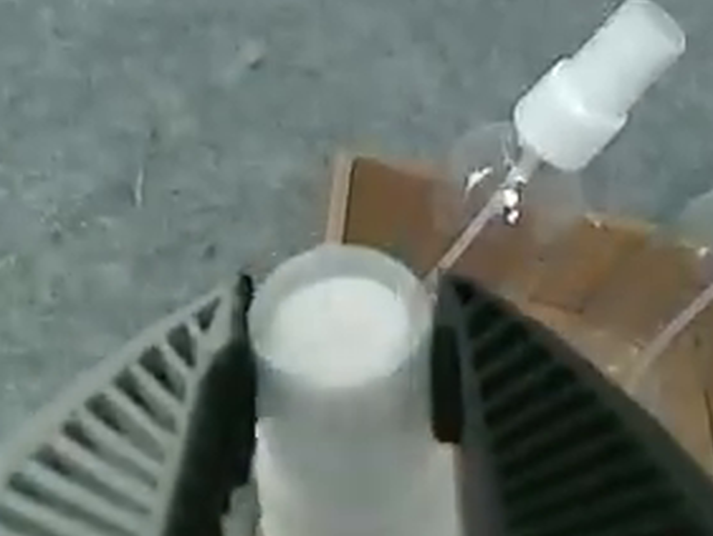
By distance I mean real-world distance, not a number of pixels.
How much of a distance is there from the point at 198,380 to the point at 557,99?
0.263 meters

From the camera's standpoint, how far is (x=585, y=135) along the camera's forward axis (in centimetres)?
35.5

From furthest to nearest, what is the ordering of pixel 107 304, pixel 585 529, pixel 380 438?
1. pixel 107 304
2. pixel 380 438
3. pixel 585 529

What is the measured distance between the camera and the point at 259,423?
0.137m

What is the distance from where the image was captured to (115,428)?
0.350 feet

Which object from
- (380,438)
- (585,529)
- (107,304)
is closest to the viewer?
(585,529)

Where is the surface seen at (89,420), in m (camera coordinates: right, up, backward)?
(-0.024, -0.014, -0.105)

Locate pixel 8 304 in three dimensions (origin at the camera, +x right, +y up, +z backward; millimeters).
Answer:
(-120, -12, -402)

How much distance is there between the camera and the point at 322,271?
13.4 cm

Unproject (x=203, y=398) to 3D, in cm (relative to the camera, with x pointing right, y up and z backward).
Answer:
(-1.5, -1.2, -11.1)

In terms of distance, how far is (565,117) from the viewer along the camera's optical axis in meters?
0.354

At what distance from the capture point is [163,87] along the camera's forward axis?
46.8 cm

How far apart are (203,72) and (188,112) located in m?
0.024

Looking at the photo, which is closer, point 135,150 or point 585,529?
point 585,529

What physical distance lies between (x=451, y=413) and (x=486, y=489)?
0.023m

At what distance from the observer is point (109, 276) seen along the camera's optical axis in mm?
415

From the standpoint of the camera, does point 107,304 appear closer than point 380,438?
No

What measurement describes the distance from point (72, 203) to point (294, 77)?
11.6 cm

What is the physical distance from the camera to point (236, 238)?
0.438m

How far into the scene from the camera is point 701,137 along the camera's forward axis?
20.52 inches
